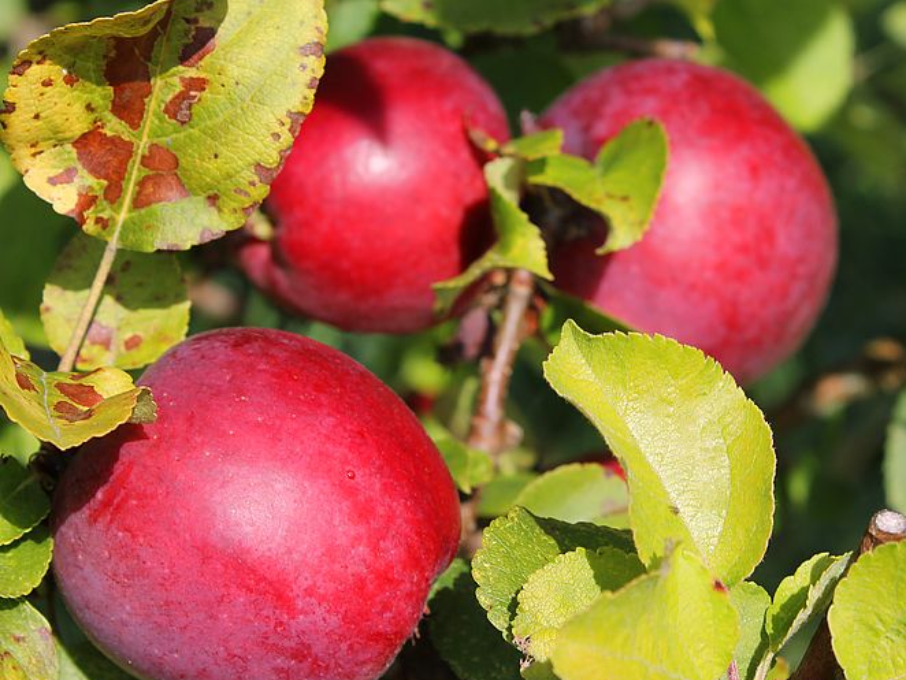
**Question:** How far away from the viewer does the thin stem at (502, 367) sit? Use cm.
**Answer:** around 46.5 centimetres

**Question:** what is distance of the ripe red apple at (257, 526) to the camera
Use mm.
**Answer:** around 370 millimetres

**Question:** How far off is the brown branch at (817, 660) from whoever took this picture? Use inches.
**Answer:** around 14.6 inches

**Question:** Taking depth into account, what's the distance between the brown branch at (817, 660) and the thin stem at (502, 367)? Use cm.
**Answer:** around 12.6 centimetres

